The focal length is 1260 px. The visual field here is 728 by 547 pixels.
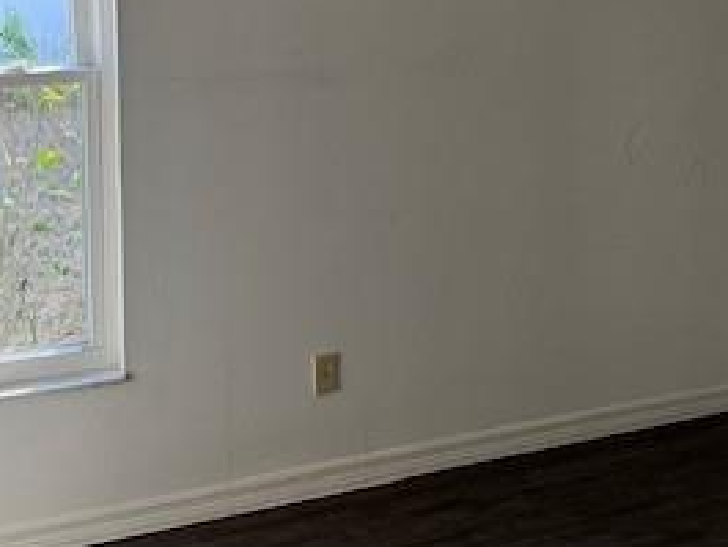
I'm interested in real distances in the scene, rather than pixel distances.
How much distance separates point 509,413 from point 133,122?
141cm

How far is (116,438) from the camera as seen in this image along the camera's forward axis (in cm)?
323

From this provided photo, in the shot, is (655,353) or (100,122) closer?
(100,122)

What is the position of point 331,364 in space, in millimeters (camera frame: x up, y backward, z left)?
(-237, -3408, 85)

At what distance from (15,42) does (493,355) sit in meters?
1.56

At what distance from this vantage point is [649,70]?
11.7 feet

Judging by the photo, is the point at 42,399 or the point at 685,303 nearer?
the point at 42,399

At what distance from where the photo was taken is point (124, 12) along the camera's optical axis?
2.92m

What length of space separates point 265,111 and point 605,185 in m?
1.06

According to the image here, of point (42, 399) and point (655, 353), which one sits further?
point (655, 353)

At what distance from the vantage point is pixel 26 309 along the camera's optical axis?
315 centimetres

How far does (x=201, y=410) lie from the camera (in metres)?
3.30

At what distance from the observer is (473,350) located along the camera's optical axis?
11.8 ft

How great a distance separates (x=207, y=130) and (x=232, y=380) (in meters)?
0.66

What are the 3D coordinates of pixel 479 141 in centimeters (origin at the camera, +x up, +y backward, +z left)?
(36, -339, -31)

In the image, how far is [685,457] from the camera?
12.2 ft

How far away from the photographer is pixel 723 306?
391 centimetres

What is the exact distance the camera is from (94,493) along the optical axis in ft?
10.6

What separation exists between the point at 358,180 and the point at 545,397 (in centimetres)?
93

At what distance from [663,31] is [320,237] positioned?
3.82 ft

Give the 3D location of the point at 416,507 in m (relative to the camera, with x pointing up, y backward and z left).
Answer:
(-0.62, -3.44, -0.14)
